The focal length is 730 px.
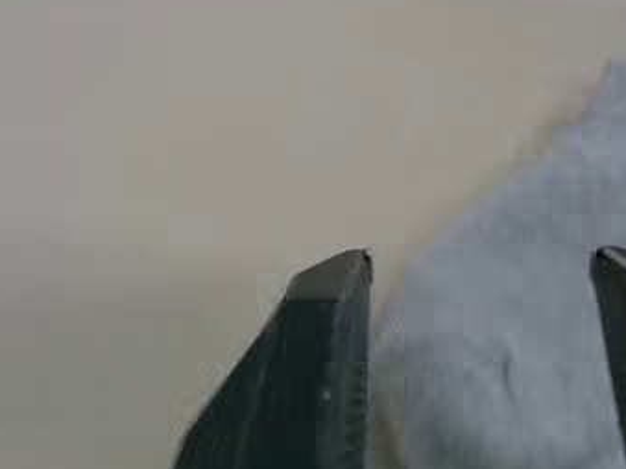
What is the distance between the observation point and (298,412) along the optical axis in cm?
6.5

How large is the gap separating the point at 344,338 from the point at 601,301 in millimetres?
39

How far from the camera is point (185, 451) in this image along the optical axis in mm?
67

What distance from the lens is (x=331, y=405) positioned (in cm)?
6.6

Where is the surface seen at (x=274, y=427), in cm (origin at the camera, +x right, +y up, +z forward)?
(-0.3, -1.7, 6.5)

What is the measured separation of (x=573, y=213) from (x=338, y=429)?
0.457ft

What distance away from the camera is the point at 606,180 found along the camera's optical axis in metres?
0.196

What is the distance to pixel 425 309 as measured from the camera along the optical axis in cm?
15.1

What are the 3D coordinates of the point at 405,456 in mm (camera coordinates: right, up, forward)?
(17, -40, 132)

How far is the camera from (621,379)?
3.27 inches

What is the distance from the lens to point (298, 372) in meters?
0.069

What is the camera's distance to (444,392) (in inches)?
5.27

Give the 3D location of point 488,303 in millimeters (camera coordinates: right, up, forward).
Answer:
(39, -15, 156)

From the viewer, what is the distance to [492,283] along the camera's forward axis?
163 millimetres
